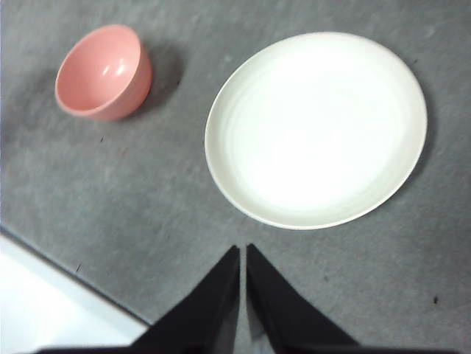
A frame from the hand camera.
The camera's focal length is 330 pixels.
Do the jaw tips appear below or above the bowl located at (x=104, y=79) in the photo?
The jaw tips appear below the bowl located at (x=104, y=79) in the photo.
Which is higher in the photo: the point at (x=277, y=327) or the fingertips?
In the photo, the fingertips appear higher than the point at (x=277, y=327).
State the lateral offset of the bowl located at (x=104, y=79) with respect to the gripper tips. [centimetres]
17.6 cm left, more or less.
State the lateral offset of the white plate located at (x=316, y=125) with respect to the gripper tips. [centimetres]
7.4 cm right, more or less.
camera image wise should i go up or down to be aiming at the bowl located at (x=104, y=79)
Up, toward the bowl located at (x=104, y=79).
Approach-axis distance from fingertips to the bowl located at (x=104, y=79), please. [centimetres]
33.9 cm or so.
